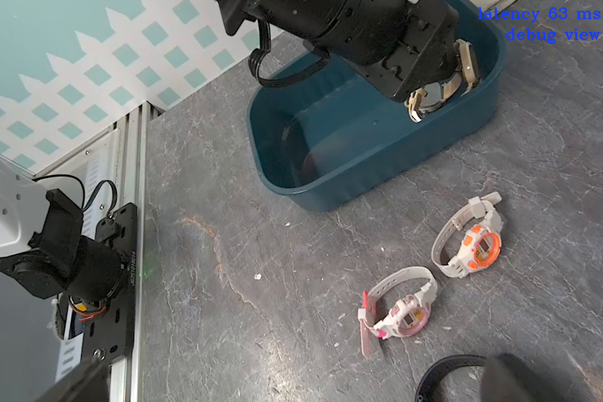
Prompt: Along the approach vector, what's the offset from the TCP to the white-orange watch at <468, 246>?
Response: Around 0.170 metres

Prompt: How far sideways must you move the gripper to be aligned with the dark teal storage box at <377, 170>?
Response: Right: 0.073 metres

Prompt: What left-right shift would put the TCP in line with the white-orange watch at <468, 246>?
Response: Right: 0.128 metres

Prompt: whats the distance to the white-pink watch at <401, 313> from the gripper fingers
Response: Around 0.210 metres

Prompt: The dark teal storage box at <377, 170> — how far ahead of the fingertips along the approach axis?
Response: Around 0.252 metres

